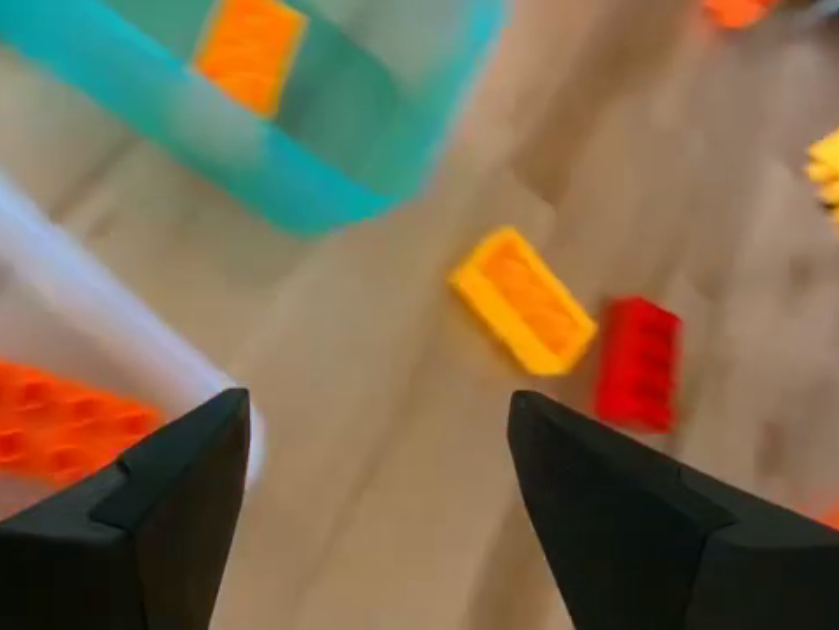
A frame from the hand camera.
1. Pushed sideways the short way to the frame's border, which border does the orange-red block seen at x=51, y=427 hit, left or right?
left
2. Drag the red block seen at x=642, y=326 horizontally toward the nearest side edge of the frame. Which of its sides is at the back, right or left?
left
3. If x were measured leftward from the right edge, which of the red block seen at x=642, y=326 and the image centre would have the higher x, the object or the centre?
the centre
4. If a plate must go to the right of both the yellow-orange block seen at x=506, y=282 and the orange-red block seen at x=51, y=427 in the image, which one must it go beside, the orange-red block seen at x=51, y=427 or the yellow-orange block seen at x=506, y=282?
the yellow-orange block
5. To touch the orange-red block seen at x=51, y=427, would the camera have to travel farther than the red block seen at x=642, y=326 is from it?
no
